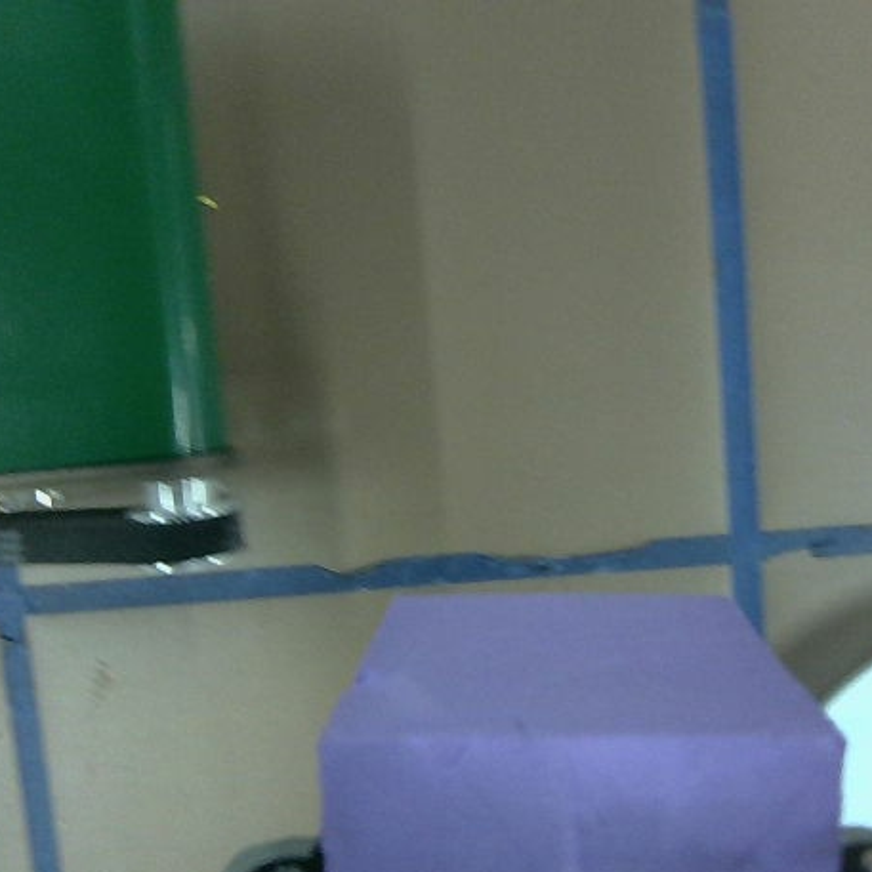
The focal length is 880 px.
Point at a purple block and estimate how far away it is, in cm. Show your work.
Location: (579, 773)
Endpoints: (319, 754), (842, 754)
Span in the image = 842 - 319 = 523 px
True span ≈ 6.5 cm
Distance = focal length × true span / span in the image = 880 × 6.5 / 523 = 10.9 cm
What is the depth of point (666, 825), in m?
0.11
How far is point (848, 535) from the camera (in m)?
0.31
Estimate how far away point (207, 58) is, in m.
0.29
